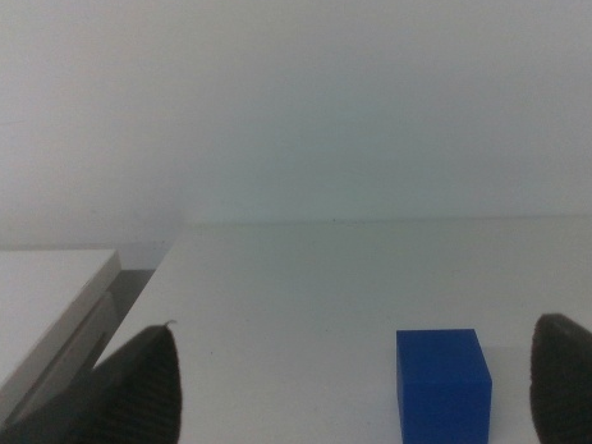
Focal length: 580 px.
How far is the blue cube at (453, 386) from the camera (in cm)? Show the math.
True span ≈ 5.0 cm
Endpoints: (398, 386), (491, 386)
Apparent span = 491 − 398 = 93 px
Distance = focal length × true span / apparent span = 580 × 5.0 / 93 = 31.2 cm
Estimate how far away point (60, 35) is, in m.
0.577
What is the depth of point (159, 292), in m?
0.529
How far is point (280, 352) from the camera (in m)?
0.438
